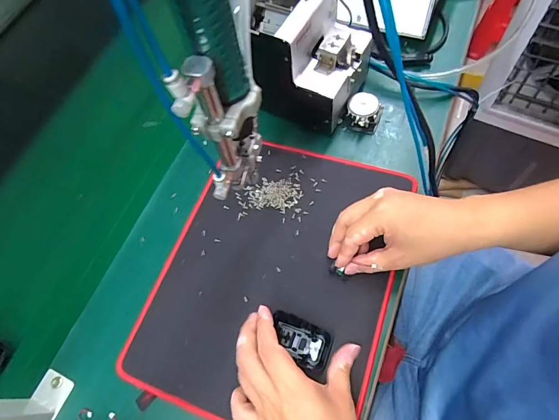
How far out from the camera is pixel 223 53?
0.21 metres

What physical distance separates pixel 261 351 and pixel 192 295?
0.442 feet

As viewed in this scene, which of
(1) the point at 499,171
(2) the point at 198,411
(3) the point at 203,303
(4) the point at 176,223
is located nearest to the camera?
(2) the point at 198,411

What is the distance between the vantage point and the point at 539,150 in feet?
3.14

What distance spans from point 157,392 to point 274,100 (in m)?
0.39

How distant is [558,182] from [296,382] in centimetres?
32.5

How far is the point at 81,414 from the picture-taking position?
400 millimetres

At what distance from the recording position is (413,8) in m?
0.79

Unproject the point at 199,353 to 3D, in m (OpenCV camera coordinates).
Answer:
(-0.089, 0.159, 0.411)

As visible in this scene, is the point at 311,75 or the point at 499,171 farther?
the point at 499,171

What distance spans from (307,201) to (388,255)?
13.8 cm

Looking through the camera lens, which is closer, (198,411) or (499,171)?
(198,411)

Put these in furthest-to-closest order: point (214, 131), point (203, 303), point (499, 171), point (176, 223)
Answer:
point (499, 171) > point (176, 223) > point (203, 303) > point (214, 131)

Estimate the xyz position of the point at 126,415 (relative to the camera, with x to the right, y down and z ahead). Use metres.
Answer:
(-0.165, 0.221, 0.396)

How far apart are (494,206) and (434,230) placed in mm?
64

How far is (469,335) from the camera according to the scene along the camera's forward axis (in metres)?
0.41

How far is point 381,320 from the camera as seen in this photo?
1.361ft

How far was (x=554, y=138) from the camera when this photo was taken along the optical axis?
873mm

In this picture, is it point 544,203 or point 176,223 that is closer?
point 544,203

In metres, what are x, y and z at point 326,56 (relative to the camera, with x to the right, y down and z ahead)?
(0.059, -0.193, 0.466)

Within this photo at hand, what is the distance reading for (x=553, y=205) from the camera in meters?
0.35

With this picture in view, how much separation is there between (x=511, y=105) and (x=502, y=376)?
750 millimetres

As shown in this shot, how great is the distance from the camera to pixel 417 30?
0.82 metres
